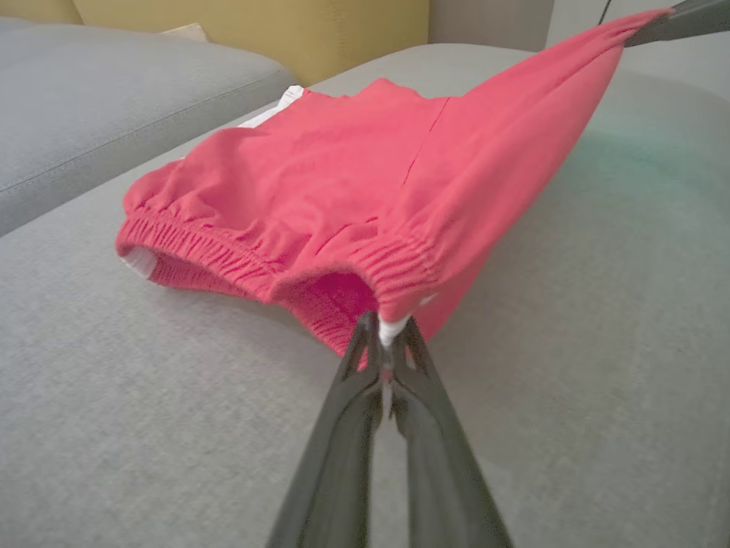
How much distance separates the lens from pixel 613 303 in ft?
0.658

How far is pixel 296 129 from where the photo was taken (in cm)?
32.6

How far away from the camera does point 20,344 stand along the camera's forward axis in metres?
0.195

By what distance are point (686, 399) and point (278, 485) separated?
0.193 meters

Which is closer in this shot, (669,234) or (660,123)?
(669,234)

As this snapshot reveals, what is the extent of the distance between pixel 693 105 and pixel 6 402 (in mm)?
629

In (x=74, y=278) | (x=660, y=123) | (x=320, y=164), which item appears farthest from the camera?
(x=660, y=123)

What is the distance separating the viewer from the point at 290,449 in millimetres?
148

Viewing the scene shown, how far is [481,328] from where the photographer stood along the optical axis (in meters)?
0.187

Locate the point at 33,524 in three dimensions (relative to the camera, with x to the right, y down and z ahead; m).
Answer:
(-0.123, 0.093, 0.132)

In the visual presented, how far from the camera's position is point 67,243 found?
0.260 meters

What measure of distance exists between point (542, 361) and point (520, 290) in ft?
0.146

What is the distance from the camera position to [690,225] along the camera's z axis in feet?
0.825

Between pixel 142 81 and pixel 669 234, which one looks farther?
pixel 142 81

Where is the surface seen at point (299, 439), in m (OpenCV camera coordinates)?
(-0.027, 0.068, 0.150)

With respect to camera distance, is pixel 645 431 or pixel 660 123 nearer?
pixel 645 431

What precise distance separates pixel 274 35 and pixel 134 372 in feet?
2.436

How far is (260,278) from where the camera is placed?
17.7cm

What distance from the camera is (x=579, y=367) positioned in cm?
17.4

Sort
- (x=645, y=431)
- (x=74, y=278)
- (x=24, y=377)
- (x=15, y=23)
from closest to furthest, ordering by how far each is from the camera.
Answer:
1. (x=645, y=431)
2. (x=24, y=377)
3. (x=74, y=278)
4. (x=15, y=23)

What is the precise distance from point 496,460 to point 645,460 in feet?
0.221

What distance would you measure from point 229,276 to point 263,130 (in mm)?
197

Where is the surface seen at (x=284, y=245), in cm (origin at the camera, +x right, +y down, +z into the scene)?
(-4.1, -1.4, 19.3)
